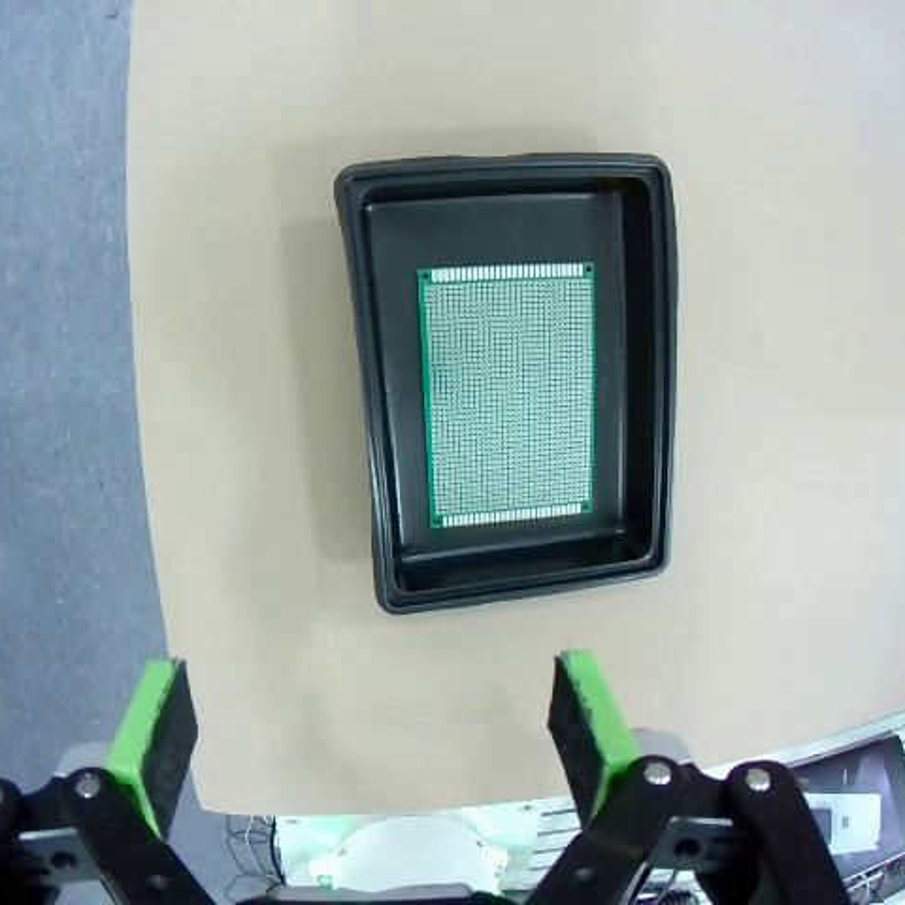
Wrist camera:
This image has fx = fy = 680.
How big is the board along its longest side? 119 mm.
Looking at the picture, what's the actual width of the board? 79 mm.
